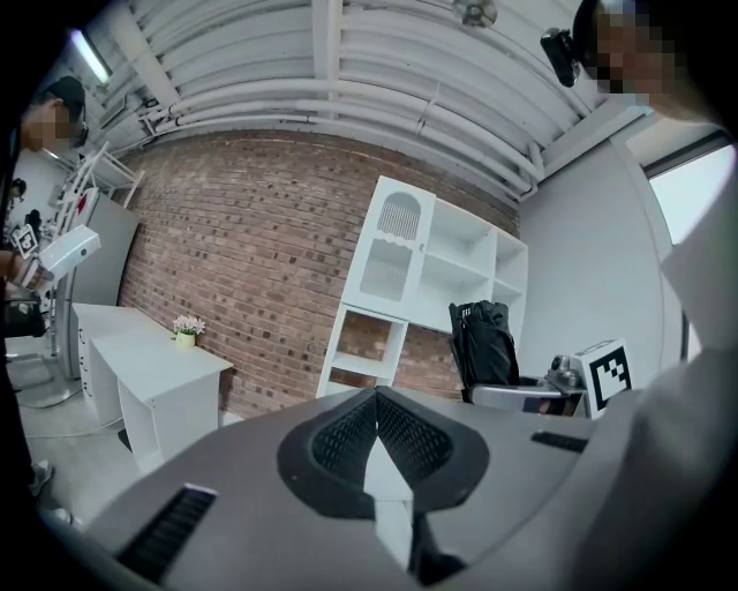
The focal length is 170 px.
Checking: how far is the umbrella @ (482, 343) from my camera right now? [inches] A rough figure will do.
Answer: about 7 in
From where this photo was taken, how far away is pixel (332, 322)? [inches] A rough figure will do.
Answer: about 38 in
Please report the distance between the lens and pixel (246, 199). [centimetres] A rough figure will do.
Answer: about 95 cm
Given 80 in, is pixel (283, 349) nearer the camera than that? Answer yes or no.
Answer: yes
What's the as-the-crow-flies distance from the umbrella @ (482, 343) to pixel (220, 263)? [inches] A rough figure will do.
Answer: about 52 in
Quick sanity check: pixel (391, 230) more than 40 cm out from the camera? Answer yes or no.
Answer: yes
